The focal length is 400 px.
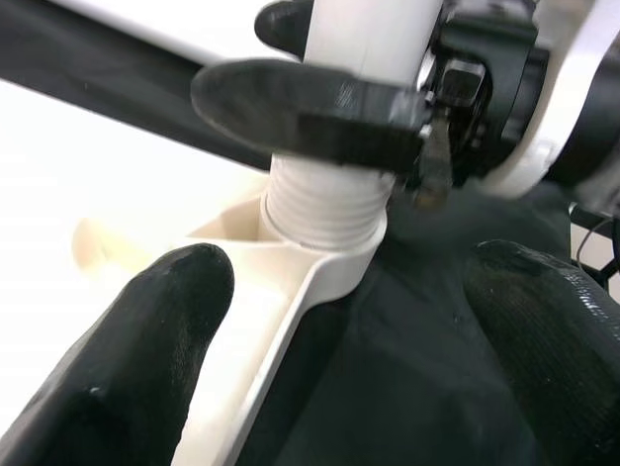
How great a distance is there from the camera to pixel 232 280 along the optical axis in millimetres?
101

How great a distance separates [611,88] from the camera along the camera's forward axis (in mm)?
116

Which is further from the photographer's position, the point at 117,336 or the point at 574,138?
the point at 574,138

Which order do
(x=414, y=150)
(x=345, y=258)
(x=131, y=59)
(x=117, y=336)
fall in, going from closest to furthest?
(x=117, y=336) < (x=414, y=150) < (x=345, y=258) < (x=131, y=59)

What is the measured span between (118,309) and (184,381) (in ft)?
0.057

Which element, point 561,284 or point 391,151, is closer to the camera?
point 561,284

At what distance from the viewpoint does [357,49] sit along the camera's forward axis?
0.369ft

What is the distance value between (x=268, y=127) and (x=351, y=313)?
0.114 metres

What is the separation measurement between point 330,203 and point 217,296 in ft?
0.217

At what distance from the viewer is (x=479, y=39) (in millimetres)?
109

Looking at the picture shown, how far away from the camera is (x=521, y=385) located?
2.92 inches

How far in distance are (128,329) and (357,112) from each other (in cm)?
7.0

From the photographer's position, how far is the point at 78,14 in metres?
0.291

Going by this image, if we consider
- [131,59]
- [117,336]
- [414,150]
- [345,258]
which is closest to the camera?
[117,336]

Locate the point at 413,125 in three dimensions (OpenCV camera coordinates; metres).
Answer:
(0.026, -0.027, 0.100)

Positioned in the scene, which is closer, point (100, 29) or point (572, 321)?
point (572, 321)

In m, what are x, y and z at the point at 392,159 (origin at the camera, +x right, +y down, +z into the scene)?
(0.022, -0.020, 0.108)

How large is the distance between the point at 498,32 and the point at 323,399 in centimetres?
14.2

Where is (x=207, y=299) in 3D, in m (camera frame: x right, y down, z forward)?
(-0.022, 0.014, 0.087)

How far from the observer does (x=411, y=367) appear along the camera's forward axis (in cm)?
17.9

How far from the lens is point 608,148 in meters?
0.121

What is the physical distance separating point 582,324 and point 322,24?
99mm

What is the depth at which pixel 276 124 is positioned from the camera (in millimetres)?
108
